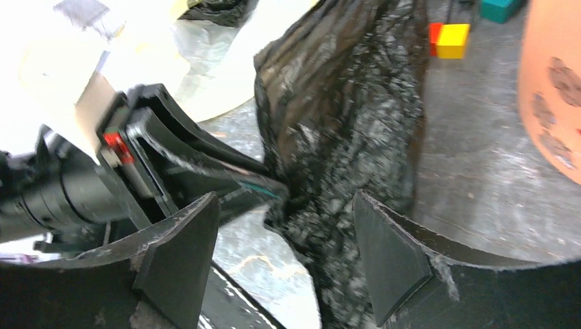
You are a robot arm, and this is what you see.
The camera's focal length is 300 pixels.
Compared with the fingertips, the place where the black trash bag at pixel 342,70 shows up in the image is higher.
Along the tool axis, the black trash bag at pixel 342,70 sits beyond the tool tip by 0.110 m.
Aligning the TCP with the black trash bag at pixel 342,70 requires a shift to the right.
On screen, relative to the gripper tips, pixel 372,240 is lower.
